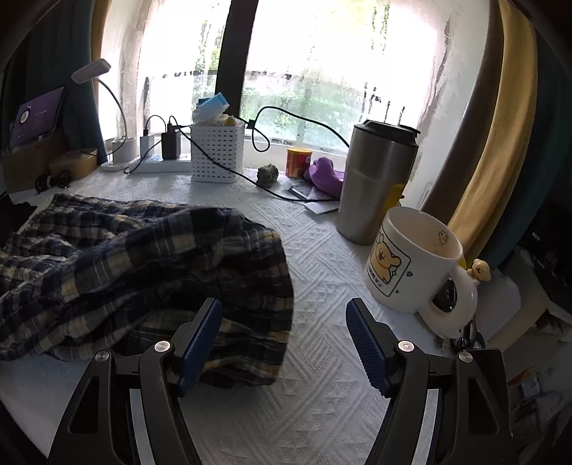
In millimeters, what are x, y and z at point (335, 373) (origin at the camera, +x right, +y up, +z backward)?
(40, -112, -147)

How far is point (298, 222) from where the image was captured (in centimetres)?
33.0

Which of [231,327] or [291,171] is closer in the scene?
[231,327]

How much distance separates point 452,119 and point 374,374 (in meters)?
0.671

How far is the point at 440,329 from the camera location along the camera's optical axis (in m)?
0.167

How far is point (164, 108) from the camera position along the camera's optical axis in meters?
1.642

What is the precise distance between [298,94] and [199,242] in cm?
194.3

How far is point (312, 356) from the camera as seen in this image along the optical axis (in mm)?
160

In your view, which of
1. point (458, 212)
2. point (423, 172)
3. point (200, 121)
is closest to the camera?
point (200, 121)

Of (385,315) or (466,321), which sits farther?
(385,315)

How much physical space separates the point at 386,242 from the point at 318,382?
142 millimetres

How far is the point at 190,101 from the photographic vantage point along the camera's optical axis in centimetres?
168.3

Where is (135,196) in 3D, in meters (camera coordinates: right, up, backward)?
(-0.286, 0.072, -0.346)

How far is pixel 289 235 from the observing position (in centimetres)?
29.9

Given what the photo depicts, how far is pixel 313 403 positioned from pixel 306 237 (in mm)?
211

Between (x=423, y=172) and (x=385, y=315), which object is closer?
(x=385, y=315)

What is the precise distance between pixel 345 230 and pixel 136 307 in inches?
10.54

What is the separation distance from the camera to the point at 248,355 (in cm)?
12.8

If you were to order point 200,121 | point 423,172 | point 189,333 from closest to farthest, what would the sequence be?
1. point 189,333
2. point 200,121
3. point 423,172

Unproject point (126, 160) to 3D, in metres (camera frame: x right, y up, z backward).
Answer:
(-0.435, 0.204, -0.470)

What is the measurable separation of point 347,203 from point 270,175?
0.185 meters

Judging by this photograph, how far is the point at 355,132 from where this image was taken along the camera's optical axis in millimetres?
245

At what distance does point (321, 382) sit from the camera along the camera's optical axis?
0.459 ft
